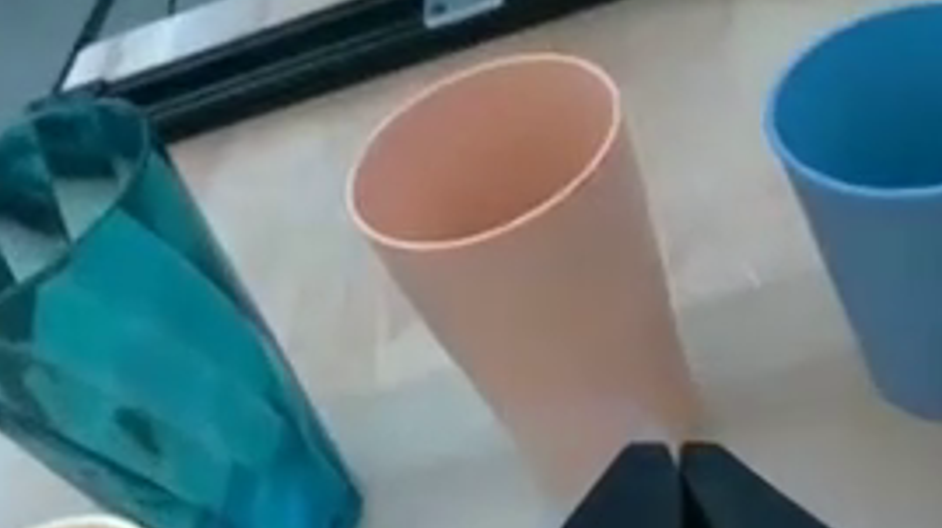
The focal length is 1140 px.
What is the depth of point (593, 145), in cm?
32.1
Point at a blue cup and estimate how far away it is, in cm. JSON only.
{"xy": [926, 106], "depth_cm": 33.3}
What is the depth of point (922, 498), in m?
0.338
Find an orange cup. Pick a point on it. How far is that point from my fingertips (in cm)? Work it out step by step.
Where the fingertips would meet: at (678, 503), depth ≈ 11.0 cm
Orange cup: at (537, 326), depth ≈ 29.8 cm
Ahead = object depth − fingertip depth = 29.8 − 11.0 = 18.8 cm
Right of the fingertips ≈ -1.9 cm
Down from the fingertips ≈ -1.3 cm
Straight-line distance = √(ahead² + right² + down²) = √(18.8² + (-1.9)² + (-1.3)²) = 18.9 cm
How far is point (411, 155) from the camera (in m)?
0.328
